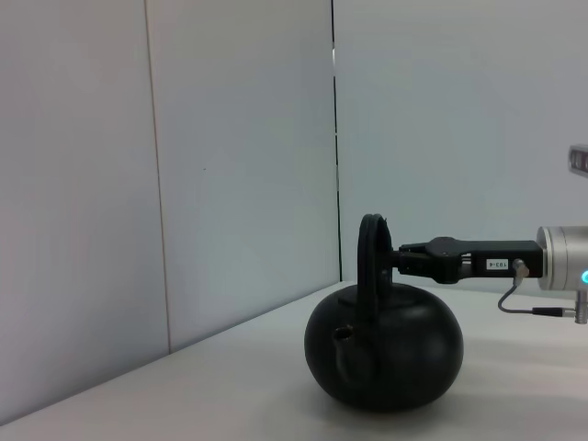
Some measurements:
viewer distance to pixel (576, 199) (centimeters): 78
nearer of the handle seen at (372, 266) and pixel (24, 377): handle seen at (372, 266)
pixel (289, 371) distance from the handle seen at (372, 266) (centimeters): 19
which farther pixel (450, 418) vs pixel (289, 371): pixel (289, 371)
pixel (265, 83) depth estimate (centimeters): 79
